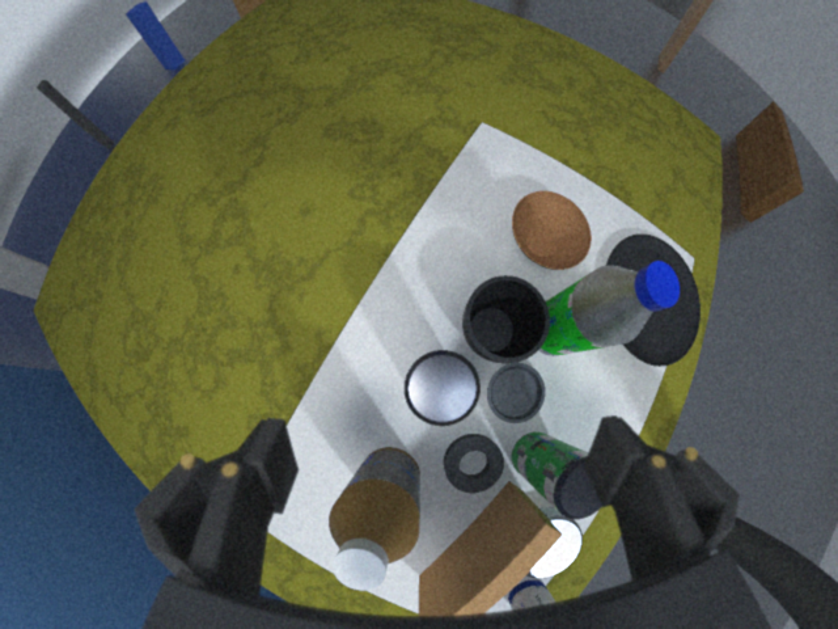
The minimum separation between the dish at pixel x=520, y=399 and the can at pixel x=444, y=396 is 1.1 inches.
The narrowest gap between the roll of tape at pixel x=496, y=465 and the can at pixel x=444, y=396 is 1.5 inches.
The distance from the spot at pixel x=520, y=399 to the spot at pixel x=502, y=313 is 3.8 inches.
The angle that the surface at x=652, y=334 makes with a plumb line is 90°.
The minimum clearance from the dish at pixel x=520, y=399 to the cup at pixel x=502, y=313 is 0.4 inches.
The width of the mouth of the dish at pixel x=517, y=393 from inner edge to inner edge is 2.3 inches.
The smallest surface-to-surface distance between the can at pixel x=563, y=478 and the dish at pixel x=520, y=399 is 0.6 inches.
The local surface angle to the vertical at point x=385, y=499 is 27°.
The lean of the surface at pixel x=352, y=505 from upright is 28°.
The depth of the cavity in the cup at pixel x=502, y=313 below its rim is 2.9 inches.
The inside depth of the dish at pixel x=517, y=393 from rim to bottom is 0.3 inches.
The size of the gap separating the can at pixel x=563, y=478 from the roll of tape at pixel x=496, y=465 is 0.5 inches.
